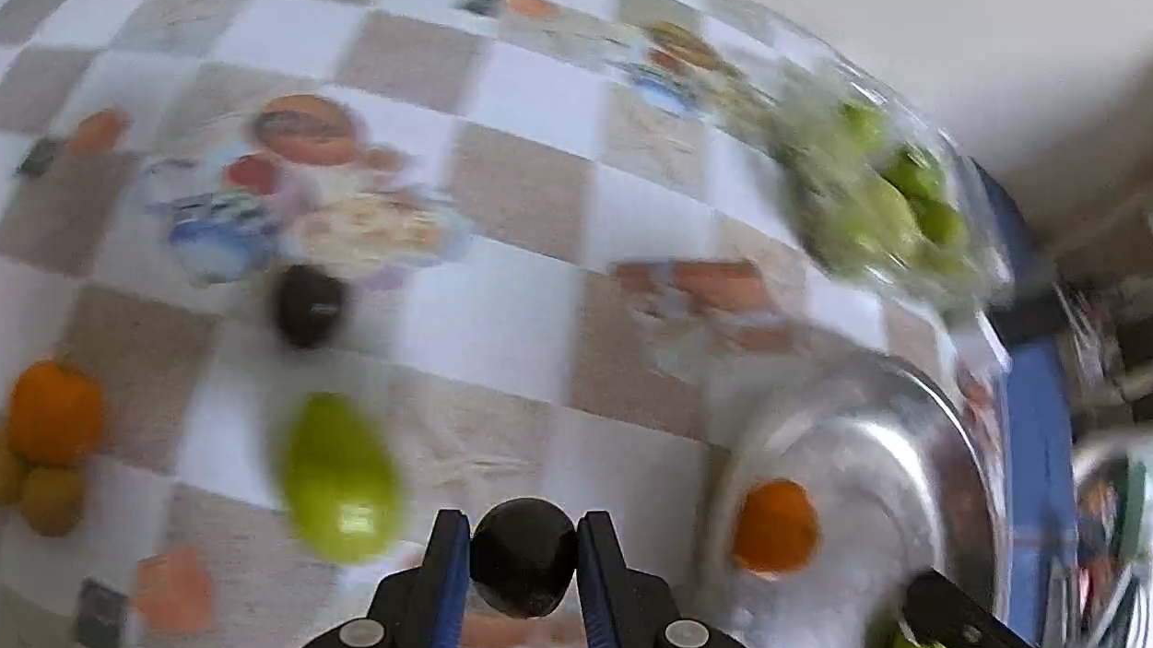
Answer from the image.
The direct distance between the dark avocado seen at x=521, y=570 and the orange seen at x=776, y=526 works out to 13 centimetres.
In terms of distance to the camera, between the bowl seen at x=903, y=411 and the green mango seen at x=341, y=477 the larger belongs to the bowl.
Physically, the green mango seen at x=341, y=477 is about 5 centimetres in length.
